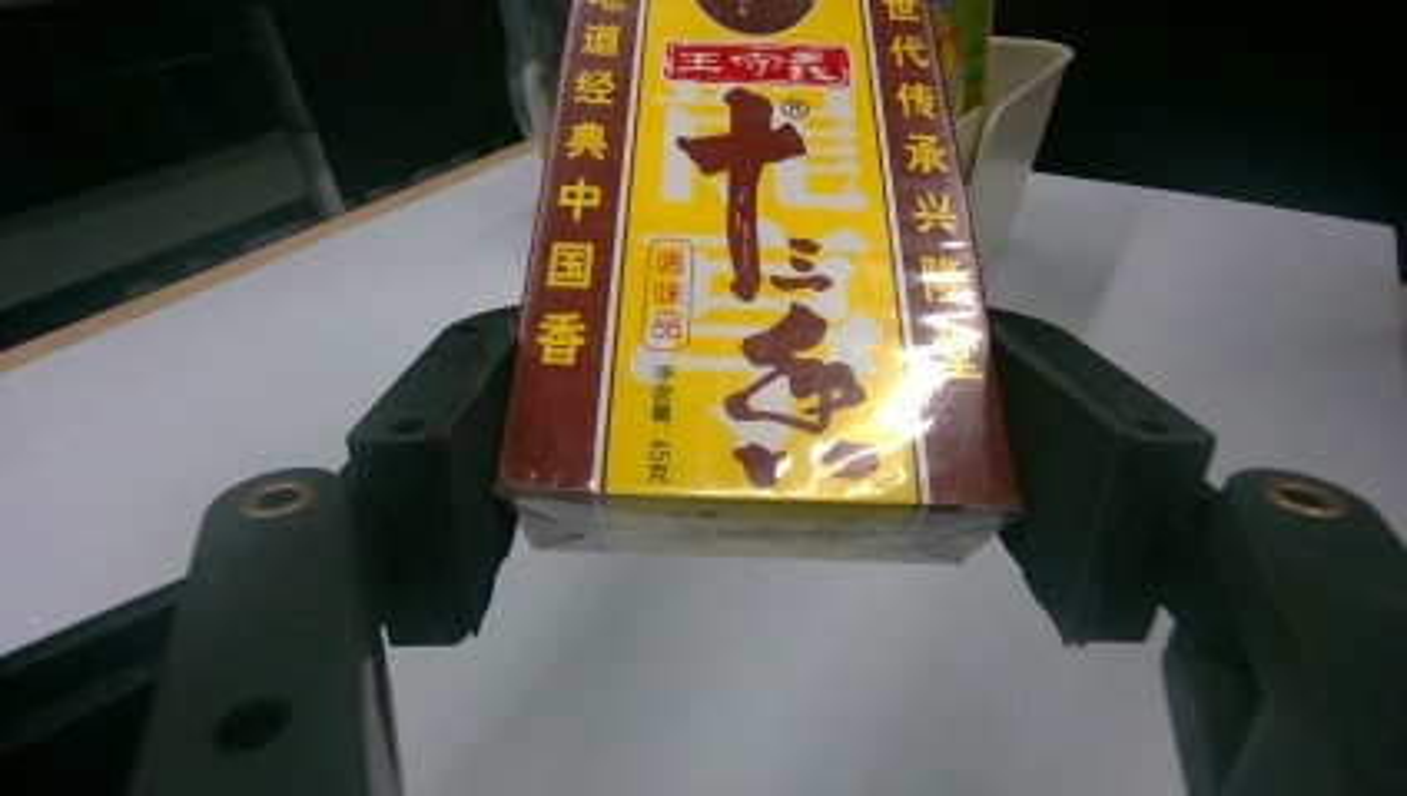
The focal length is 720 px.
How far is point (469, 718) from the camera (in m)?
0.18
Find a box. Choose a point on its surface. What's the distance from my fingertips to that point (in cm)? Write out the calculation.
Where the fingertips would meet: pixel (735, 367), depth ≈ 10.8 cm
Box: pixel (754, 406), depth ≈ 7.6 cm
Forward = object depth − fingertip depth = 7.6 − 10.8 = -3.2 cm
Right of the fingertips ≈ 0.1 cm
Down from the fingertips ≈ 0.5 cm
Distance = √(forward² + right² + down²) = √((-3.2)² + 0.1² + 0.5²) = 3.2 cm
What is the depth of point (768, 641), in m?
0.19
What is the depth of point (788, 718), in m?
0.18
